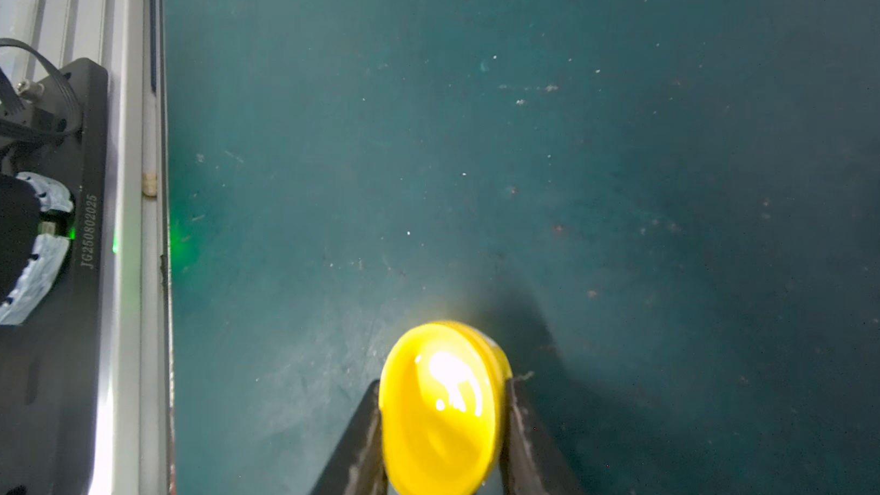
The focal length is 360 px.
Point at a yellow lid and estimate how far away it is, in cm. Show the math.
Location: (447, 369)
Edge pixels: (381, 409), (504, 425)
Size in pixels = √((504 − 381)² + (425 − 409)²) = 124 px
Physical size ≈ 2.7 cm
Distance from the camera = focal length × physical size / size in pixels = 360 × 2.7 / 124 = 7.8 cm
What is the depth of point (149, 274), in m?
0.155
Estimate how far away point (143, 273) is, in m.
0.156
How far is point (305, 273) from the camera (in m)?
0.136
